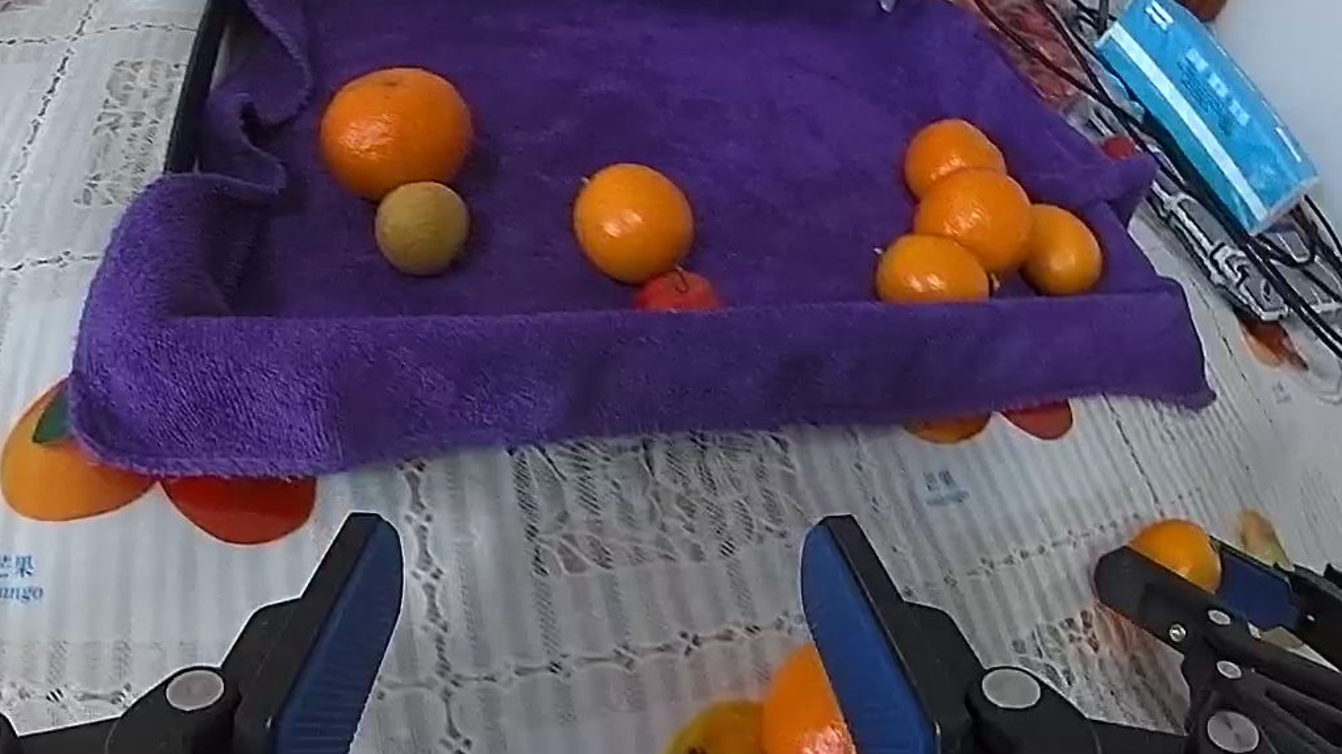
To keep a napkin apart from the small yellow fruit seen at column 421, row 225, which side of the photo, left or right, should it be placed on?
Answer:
right
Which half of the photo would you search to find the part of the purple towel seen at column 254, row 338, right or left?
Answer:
left
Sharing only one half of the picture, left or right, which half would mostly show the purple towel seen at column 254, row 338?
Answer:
left
